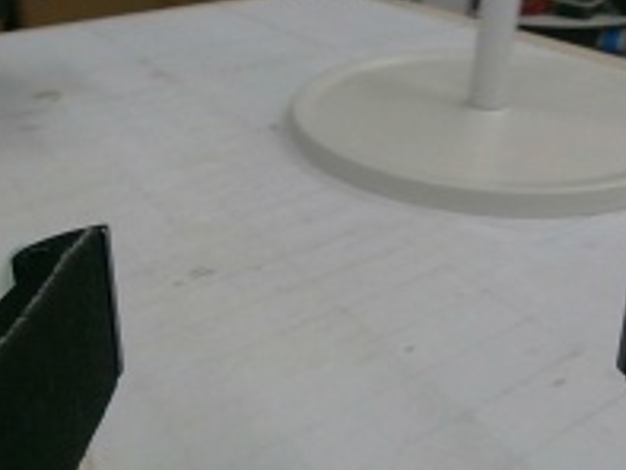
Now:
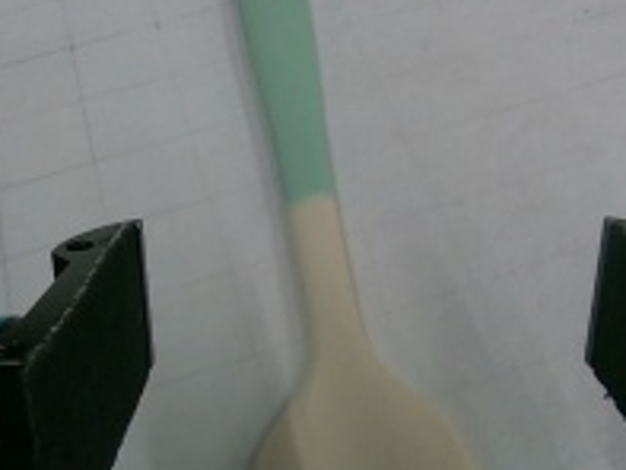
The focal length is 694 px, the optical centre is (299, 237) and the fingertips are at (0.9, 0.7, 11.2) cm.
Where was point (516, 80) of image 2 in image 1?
[231, 336]
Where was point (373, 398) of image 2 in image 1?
out of view
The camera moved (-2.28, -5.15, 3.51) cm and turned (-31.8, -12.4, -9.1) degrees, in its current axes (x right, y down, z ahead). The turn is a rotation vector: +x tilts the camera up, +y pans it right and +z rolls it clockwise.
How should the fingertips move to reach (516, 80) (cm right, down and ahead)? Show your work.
In image 1: (231, 336)
Lens distortion: small
Corrected for the turn = (231, 336) rotated by (31.8, 12.4, 9.1) degrees = (403, -68)
Disparity in y = -68 - 80 = -148 px
Pixels from centre = -68 - 237 = -305 px
Depth = (focal length × move down - pixels from centre × move ahead) / disparity = (694 × (-5.15) - (-305) × 3.51) / (-148) = (-3574.1 - (-1070.55)) / (-148) = -2503.55 / (-148) = 16.9 cm
Right of the camera = (x - centre x) × depth / focal length = (516 - 299) × 16.9 / 694 = 5.3 cm
Down from the camera = (y - centre y) × depth / focal length = (80 - 237) × 16.9 / 694 = -3.8 cm
Offset = (right, down, depth) - fingertips = (5.3, -3.8, 16.9) - (0.9, 0.7, 11.2) = (4.4, -4.5, 5.7) cm
If I closed now, would that point be between the fingertips? no
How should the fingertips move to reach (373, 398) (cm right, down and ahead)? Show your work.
In image 1: out of view, so can't triangulate
Depth by eye ≈ 13.2 cm
Right of the camera = (x - centre x) × depth / focal length = (373 - 299) × 13.2 / 694 = 1.4 cm
Down from the camera = (y - centre y) × depth / focal length = (398 - 237) × 13.2 / 694 = 3.1 cm
Offset = (right, down, depth) - fingertips = (1.4, 3.1, 13.2) - (0.9, 0.7, 11.2) = (0.5, 2.4, 2.0) cm
If I closed now, would that point be between the fingertips? no
